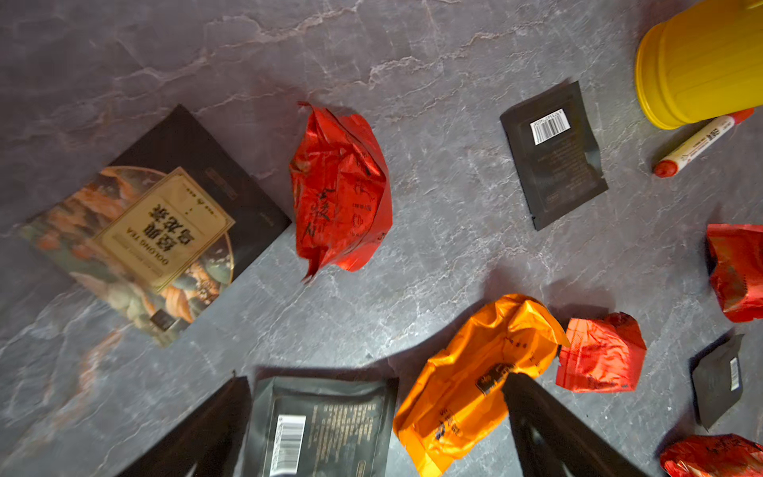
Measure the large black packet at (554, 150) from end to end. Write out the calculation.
Actual size ~ 9.1 cm
Edges: (537, 95), (573, 209)
Apparent size = sqrt((573 - 537)**2 + (209 - 95)**2) = 120 px
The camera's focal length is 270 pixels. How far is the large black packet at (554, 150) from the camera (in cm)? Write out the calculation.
Distance = focal length * actual size / apparent size = 270 * 9.1 / 120 = 20.5 cm
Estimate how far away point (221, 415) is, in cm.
7.8
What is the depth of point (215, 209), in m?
0.146
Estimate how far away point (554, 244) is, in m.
0.224
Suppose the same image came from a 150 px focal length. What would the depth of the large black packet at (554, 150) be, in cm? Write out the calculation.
Distance = focal length * actual size / apparent size = 150 * 9.1 / 120 = 11.4 cm
